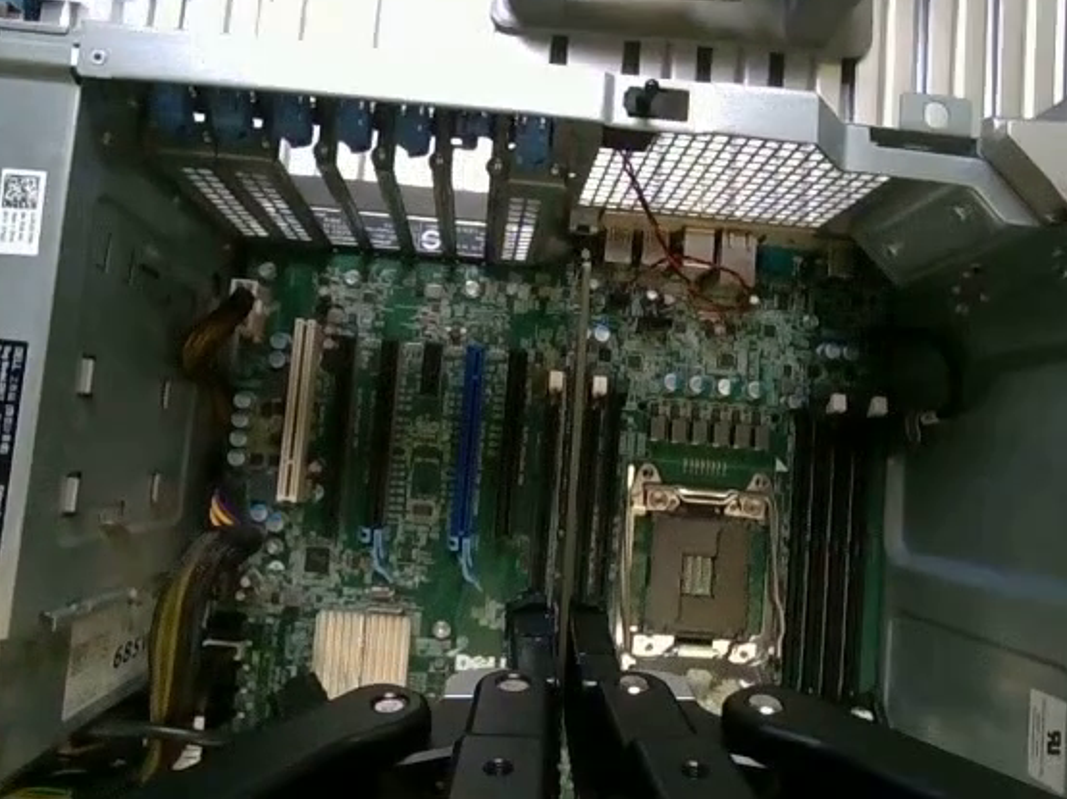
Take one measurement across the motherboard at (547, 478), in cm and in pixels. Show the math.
True size ≈ 27.1 cm
Edge pixels: (218, 491), (789, 470)
Apparent size = √((789 − 218)² + (491 − 470)²) = 571 px
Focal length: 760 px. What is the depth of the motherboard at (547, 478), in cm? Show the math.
Distance from the camera = focal length × true size / apparent size = 760 × 27.1 / 571 = 36.1 cm
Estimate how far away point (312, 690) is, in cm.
31.4
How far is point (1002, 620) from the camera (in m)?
0.28
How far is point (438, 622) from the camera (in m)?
0.36
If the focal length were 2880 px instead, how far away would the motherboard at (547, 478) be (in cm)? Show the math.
Distance from the camera = focal length × true size / apparent size = 2880 × 27.1 / 571 = 136.7 cm
